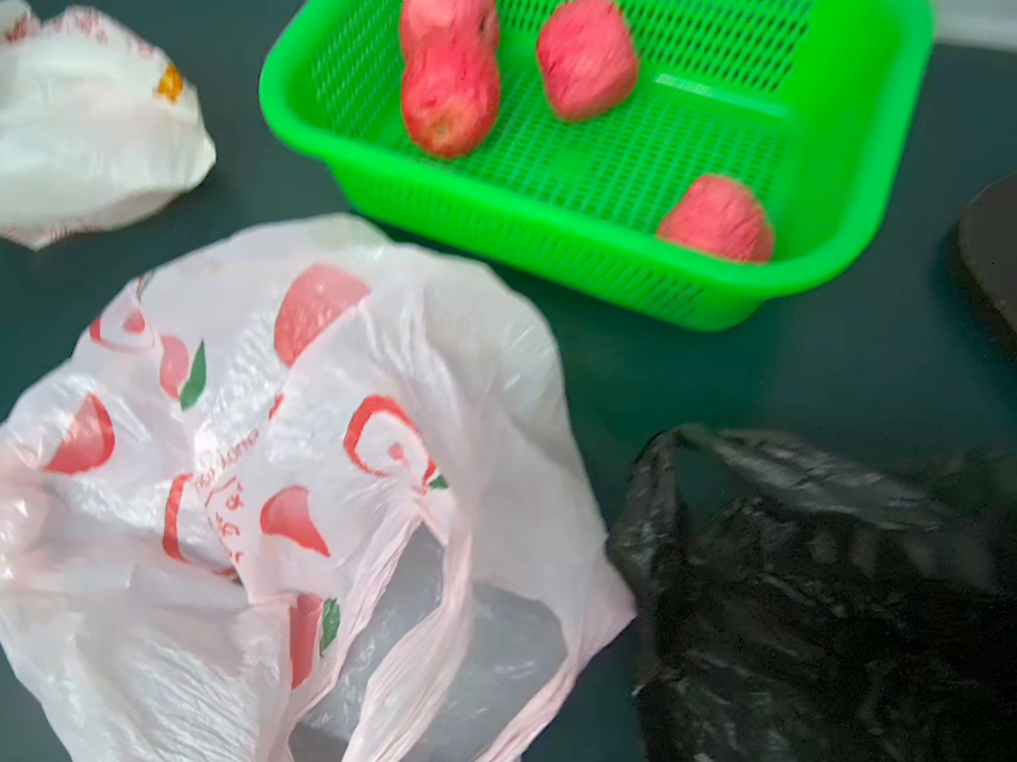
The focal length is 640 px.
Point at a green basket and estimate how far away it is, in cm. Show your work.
Location: (884, 44)
Endpoints: (305, 4), (895, 173)
Size in pixels = sqrt((895 - 305)^2 + (173 - 4)^2) = 614 px
True size ≈ 36.9 cm
Depth = focal length * true size / size in pixels = 640 * 36.9 / 614 = 38.5 cm
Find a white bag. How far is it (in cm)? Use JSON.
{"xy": [54, 143], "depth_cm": 43.4}
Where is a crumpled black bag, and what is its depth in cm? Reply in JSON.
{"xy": [884, 683], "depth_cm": 31.4}
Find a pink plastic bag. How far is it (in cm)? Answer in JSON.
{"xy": [241, 486], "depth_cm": 29.1}
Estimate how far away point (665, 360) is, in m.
0.413
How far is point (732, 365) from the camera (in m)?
0.406
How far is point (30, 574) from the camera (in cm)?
29.6
